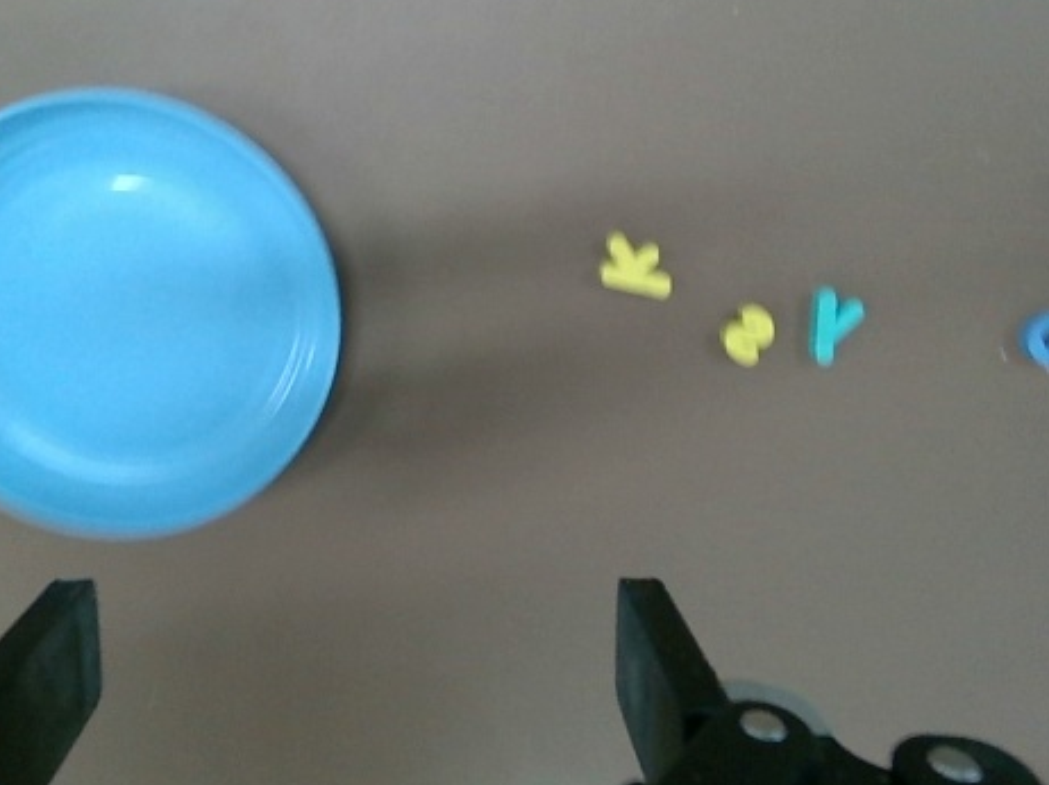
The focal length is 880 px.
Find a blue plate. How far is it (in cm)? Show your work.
Location: (107, 325)
Edge pixels: (107, 89), (107, 536)
Size in the image = 536 − 89 = 447 px
Physical size ≈ 20.0 cm
Depth = focal length × physical size ÷ size in the image = 880 × 20.0 ÷ 447 = 39.4 cm
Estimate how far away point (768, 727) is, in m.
0.102
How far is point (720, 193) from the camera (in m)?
0.406
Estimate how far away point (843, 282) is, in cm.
41.8
